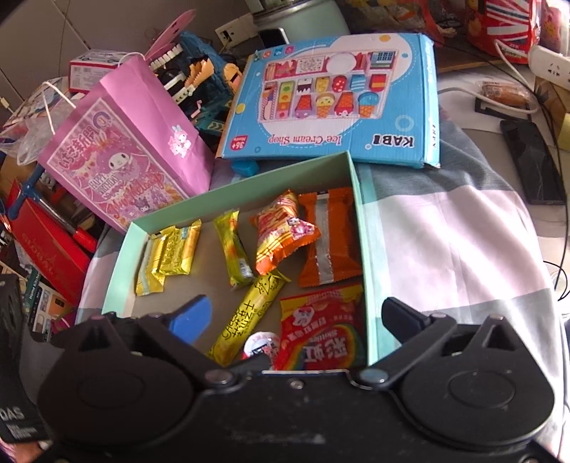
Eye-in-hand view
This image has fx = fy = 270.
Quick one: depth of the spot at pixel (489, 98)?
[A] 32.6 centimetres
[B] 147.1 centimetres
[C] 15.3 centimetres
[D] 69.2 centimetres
A
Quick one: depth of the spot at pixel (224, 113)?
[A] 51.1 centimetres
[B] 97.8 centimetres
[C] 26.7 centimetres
A
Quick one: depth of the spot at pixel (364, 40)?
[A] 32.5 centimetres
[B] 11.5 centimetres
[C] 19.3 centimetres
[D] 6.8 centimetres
A
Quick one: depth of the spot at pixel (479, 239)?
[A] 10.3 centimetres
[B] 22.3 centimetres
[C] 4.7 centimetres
B
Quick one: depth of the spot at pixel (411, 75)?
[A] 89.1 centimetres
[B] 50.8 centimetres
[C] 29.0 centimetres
C
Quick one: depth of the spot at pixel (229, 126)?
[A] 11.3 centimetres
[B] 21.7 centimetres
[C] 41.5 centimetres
C
